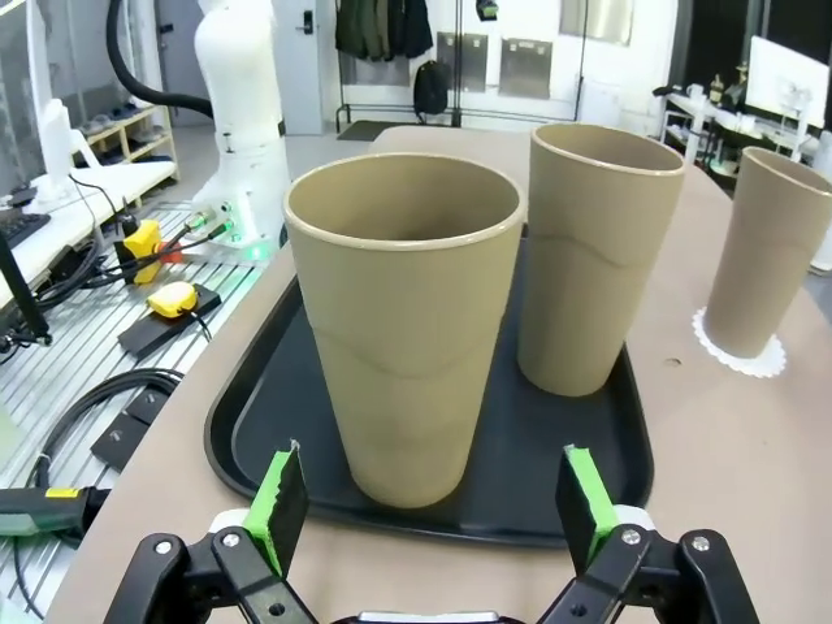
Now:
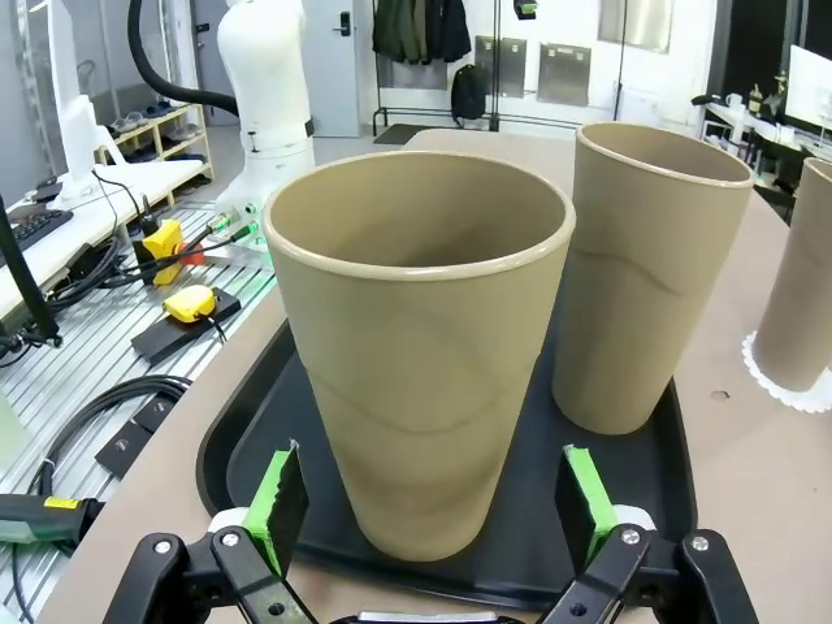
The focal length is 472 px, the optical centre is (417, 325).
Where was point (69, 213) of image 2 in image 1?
[47, 217]
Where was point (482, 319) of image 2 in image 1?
[459, 280]
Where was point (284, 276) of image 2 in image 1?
[300, 249]
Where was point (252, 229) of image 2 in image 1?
[228, 227]
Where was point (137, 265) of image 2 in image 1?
[118, 265]
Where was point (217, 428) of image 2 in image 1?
[220, 403]
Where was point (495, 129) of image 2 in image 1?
[458, 124]
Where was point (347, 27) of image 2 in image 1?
[310, 26]
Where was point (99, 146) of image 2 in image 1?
[74, 149]
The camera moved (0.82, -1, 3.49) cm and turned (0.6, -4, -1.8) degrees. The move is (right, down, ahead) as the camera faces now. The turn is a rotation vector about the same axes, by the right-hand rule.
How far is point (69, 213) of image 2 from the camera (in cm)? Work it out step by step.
Same point in image 1: (47, 217)
Lens distortion: too large to triangulate
Depth by eye: about 74.9 cm
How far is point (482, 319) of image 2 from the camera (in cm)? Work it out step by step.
Same point in image 1: (459, 280)
Lens distortion: small
Without the rotation = (459, 280) rotated by (-0.6, 4, 1.8) degrees = (494, 286)
Parallax in y = 286 - 319 = -33 px
Pixels from centre = 286 - 325 = -39 px
Depth = (focal length * move down - pixels from centre * move ahead) / parallax = (472 * (-1) - (-39) * 3.49) / (-33) = (-472 - (-136.11)) / (-33) = -335.89 / (-33) = 10.2 cm
